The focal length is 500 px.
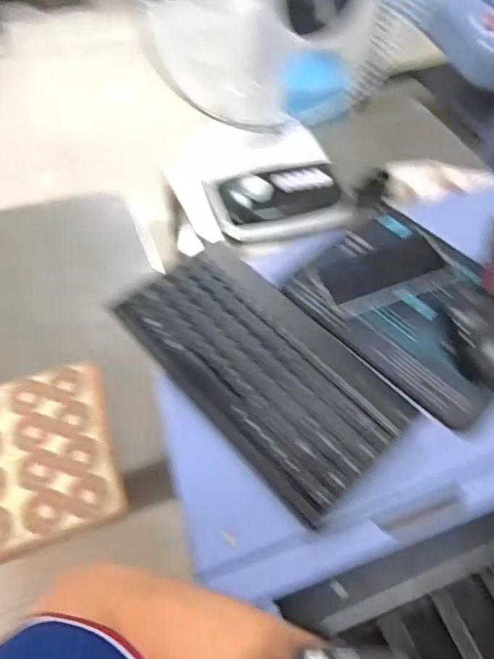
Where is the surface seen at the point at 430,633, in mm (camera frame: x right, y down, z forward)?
(144, 239, 393)

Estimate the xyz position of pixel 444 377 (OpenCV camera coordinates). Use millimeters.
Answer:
(201, 49, 510)

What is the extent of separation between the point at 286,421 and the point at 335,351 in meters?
0.090

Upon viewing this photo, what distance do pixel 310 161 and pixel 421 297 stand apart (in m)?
0.615

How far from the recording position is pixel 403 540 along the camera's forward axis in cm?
42.4

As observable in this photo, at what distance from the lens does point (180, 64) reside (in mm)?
757

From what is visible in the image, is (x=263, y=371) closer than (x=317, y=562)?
No

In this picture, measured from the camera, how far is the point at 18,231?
39.88 inches

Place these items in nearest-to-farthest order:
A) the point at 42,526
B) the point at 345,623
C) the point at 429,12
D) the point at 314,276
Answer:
1. the point at 345,623
2. the point at 314,276
3. the point at 42,526
4. the point at 429,12

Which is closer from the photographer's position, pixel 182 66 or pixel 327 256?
pixel 327 256

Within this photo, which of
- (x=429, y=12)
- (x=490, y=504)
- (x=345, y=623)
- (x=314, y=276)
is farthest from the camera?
(x=429, y=12)

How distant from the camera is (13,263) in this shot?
1021 millimetres

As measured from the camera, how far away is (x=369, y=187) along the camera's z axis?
1060mm

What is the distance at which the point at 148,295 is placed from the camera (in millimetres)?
513

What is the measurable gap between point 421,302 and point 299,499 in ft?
0.875

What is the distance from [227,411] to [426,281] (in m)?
0.280

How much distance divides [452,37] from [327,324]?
4.080 ft

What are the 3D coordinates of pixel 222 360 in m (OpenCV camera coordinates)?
(-0.024, 0.030, 0.480)

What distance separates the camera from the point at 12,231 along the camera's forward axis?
100.8cm

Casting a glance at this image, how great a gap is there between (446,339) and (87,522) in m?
0.509

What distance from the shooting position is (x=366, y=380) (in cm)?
47.6

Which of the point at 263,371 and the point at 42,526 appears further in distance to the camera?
the point at 42,526

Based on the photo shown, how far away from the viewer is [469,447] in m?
0.470
